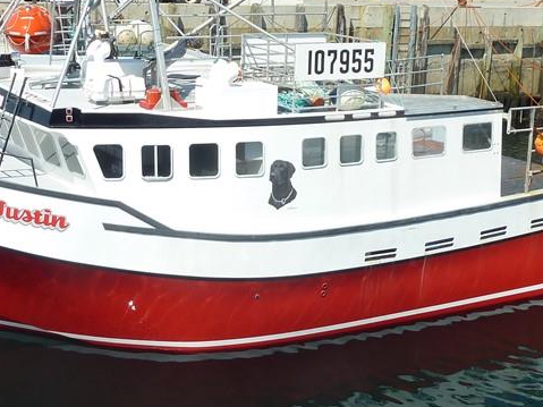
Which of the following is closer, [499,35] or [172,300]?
[172,300]

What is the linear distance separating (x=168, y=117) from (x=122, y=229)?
1.70 meters

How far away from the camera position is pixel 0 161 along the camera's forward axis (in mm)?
11434

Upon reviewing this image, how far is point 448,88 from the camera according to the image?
92.2ft

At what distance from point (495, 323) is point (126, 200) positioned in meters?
6.75

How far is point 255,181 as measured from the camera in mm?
12017

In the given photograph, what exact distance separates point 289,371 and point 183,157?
3.55 metres

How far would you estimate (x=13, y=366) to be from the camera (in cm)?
1182

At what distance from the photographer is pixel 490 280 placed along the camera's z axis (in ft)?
46.3

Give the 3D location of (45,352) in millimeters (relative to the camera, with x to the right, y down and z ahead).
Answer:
(-3359, 2209, 12169)

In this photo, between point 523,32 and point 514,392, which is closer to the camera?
point 514,392

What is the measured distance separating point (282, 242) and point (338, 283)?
4.15 ft

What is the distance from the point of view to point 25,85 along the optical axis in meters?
12.3

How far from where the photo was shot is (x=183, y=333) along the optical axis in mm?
12145

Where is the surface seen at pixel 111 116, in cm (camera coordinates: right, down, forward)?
(-223, -122, 1135)

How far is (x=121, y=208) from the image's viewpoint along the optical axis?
37.0ft

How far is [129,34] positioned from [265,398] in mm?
7274

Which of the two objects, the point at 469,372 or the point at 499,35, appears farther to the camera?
the point at 499,35

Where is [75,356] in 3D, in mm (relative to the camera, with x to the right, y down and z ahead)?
(-2898, 2259, 12084)

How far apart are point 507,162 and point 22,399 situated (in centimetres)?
1008

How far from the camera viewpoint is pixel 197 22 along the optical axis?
1058 inches
